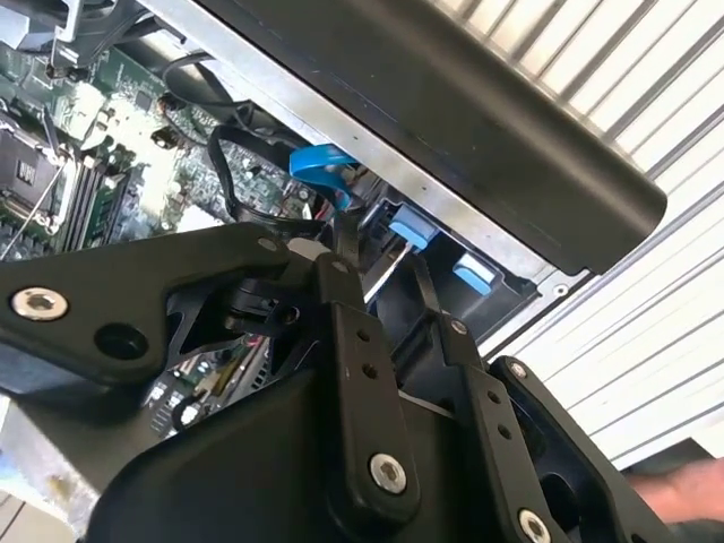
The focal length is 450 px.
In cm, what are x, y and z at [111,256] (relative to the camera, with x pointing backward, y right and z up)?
(-8.2, -4.6, 0.2)

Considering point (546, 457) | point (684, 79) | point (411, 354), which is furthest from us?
point (684, 79)

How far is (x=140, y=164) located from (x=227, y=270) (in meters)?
0.297

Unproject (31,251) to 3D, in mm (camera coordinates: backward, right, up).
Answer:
(-417, -310, 17)

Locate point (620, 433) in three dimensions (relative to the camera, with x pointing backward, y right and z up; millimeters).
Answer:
(-403, 237, -150)

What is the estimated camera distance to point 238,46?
0.458 ft

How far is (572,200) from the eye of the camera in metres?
0.143

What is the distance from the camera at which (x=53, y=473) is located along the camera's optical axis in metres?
0.064

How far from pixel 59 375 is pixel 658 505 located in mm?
745

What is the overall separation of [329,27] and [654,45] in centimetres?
21.6

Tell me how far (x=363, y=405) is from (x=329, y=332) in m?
0.020

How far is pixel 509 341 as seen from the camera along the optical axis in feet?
0.579

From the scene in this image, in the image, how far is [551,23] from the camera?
0.823ft

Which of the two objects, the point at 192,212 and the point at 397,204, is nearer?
the point at 397,204

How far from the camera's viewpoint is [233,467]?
0.064 m

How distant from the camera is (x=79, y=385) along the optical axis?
0.063m

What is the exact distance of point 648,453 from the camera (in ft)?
1.340

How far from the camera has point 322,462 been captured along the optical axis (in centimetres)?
7.1

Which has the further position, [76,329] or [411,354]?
[411,354]

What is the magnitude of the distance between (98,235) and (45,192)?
0.061 meters

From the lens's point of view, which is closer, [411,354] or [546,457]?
[546,457]

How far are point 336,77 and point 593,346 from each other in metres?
0.324

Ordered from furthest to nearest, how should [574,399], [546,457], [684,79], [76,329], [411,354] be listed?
[574,399]
[684,79]
[411,354]
[546,457]
[76,329]
